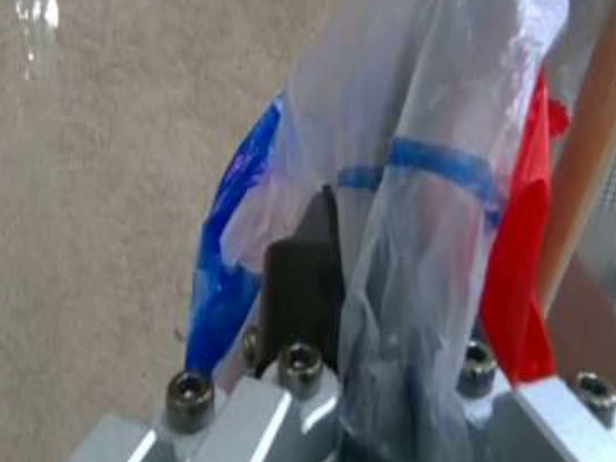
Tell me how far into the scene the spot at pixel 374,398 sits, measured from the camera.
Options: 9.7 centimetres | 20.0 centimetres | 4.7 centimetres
9.7 centimetres
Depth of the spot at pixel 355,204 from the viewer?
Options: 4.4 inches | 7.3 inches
4.4 inches
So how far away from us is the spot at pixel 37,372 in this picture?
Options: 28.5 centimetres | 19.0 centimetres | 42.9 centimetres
42.9 centimetres
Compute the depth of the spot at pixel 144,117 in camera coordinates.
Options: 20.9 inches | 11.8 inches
20.9 inches
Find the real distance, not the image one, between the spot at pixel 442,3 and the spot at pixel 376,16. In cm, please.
1.7 centimetres
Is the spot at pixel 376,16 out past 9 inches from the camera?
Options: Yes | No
No
